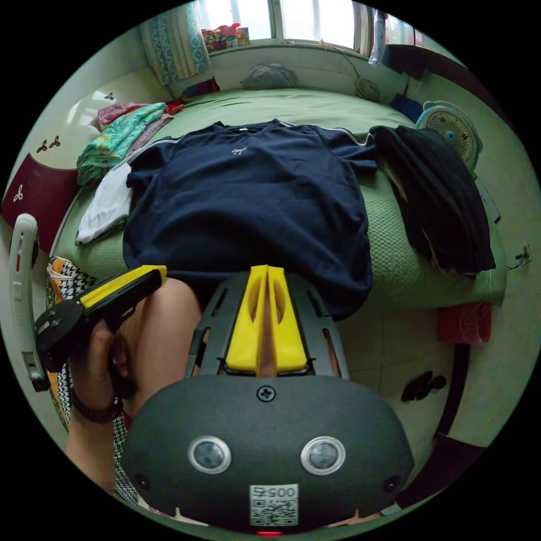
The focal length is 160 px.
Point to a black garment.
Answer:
(439, 197)

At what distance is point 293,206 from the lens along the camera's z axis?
9.14 inches

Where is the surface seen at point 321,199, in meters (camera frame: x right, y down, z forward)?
(0.079, -0.120, 0.227)

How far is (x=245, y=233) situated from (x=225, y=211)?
55 millimetres

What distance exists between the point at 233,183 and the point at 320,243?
19.8 centimetres

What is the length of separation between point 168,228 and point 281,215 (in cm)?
21.2

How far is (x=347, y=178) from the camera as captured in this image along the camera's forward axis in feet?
0.783

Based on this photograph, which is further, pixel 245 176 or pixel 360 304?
pixel 245 176

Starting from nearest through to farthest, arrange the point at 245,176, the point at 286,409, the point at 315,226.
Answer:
1. the point at 286,409
2. the point at 315,226
3. the point at 245,176

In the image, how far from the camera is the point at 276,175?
257 mm

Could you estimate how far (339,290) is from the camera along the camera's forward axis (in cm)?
19.6

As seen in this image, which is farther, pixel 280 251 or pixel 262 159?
pixel 262 159

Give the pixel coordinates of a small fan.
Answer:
[451,132]

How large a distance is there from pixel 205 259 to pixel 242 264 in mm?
62

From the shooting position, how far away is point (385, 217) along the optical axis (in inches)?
8.80

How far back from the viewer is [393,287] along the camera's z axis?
21.6cm

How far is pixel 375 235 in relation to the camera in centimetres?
21.7

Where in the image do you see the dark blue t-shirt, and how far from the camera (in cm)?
[248, 197], 24.7 cm

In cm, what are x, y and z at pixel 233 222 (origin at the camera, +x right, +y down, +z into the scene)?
(-5.9, -7.9, 23.1)

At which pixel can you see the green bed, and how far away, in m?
(394,253), 0.209 m

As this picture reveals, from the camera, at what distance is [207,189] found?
26.9 centimetres
